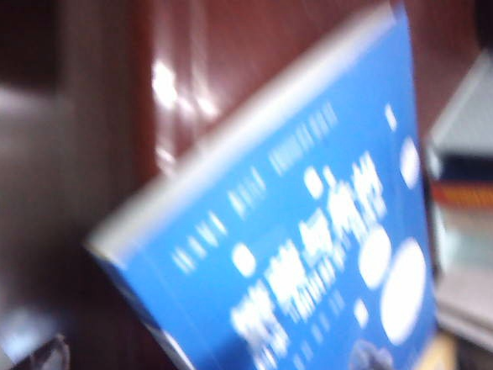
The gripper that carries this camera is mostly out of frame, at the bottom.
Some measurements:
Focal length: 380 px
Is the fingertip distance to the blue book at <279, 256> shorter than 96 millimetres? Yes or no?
yes
